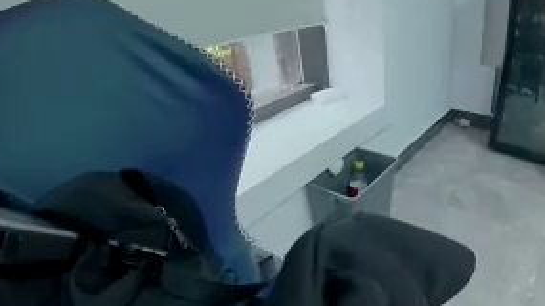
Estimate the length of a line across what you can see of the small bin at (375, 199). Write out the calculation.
True size ≈ 25.9 cm
Edge pixels: (306, 189), (392, 180)
Size in the image = √((392 − 306)² + (189 − 180)²) = 86 px
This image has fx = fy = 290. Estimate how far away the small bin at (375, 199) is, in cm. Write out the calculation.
Depth = focal length × true size ÷ size in the image = 290 × 25.9 ÷ 86 = 87.3 cm
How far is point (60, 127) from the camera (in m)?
0.245
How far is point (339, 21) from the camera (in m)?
0.902
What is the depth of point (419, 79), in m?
1.161
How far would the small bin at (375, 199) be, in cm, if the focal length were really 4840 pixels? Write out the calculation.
Depth = focal length × true size ÷ size in the image = 4840 × 25.9 ÷ 86 = 1457.6 cm
